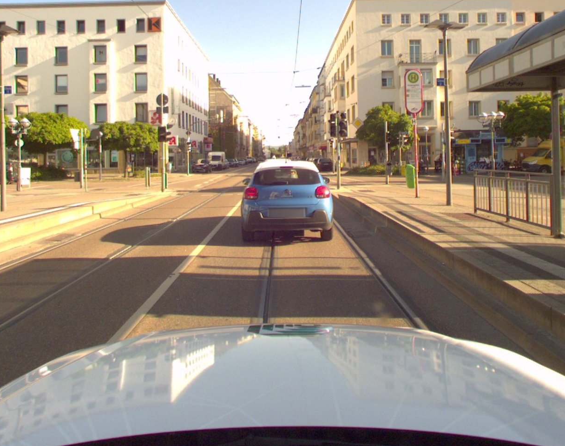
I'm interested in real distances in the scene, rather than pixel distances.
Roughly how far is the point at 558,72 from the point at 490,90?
3.35ft

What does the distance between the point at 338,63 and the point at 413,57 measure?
56.5ft

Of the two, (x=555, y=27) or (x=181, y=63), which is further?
(x=181, y=63)

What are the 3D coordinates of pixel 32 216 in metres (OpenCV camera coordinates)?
(-5.50, -0.19, 9.95)

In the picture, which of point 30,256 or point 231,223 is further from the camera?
point 231,223

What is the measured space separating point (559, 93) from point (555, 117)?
35 cm

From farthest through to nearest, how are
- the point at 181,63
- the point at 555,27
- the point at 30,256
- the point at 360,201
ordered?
the point at 181,63 → the point at 360,201 → the point at 30,256 → the point at 555,27

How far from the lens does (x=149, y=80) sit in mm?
45031

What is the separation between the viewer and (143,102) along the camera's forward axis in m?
45.4

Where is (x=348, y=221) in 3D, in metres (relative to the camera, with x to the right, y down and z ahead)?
(1.54, -0.09, 10.69)

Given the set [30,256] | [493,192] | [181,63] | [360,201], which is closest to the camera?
[30,256]

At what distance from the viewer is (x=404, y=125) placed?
116 feet

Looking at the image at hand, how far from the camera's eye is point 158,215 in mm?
12271

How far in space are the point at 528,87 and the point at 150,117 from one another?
43.4m

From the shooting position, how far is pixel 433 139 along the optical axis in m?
46.2

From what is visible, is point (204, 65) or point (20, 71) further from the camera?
point (204, 65)

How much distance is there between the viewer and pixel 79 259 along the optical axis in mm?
7184

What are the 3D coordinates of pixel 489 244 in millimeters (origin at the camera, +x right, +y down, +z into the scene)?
(2708, 245, 6055)

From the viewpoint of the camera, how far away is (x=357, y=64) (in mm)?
44909

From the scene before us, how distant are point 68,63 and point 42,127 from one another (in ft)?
44.1

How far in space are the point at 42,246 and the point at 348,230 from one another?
19.2 ft

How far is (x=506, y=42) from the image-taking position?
5625mm

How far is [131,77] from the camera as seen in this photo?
45.1 m
